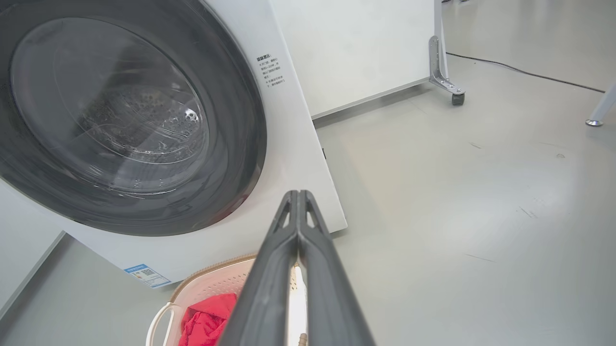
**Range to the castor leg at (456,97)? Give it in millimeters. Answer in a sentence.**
I'd say 874mm.

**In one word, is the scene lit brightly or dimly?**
Brightly

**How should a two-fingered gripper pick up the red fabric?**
Pinch a fold and lift gently

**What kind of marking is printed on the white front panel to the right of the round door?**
Lines of small dark text

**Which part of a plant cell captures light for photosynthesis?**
The chloroplast

